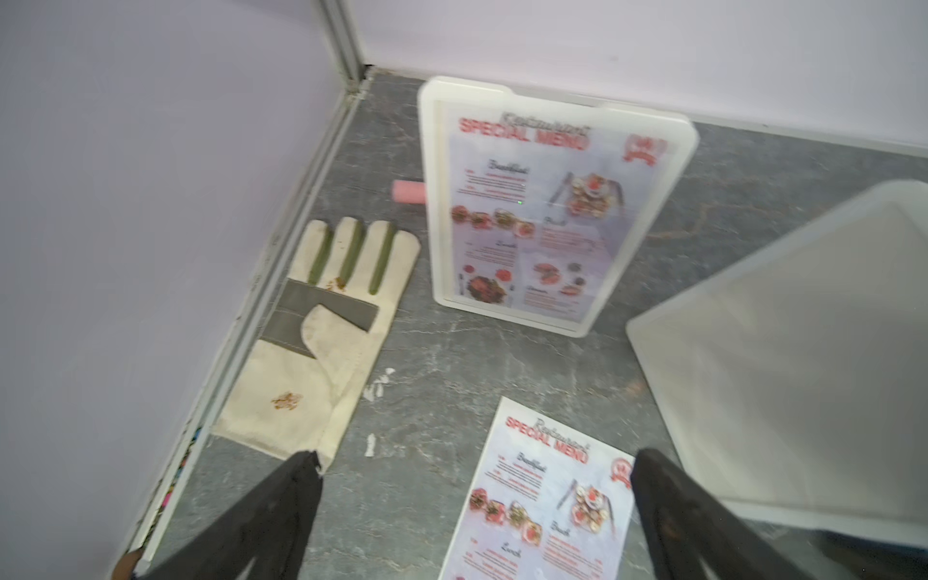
The gripper must shift which way to line up with the filled menu holder @ column 547, row 201, left or right?

right

Estimate how far the empty white holder @ column 803, row 362 sits to the left or right of the gripper tips.

right by 22cm

On the wrist camera, does the arm need to shift up or down to be pointed dead at the filled menu holder @ column 547, row 201?

up

Is the filled menu holder @ column 547, row 201 still farther away than 30cm along the line the tool tip is pointing? (yes/no)

no

Estimate how far from the lens the empty white holder @ column 803, row 362 is.

21cm

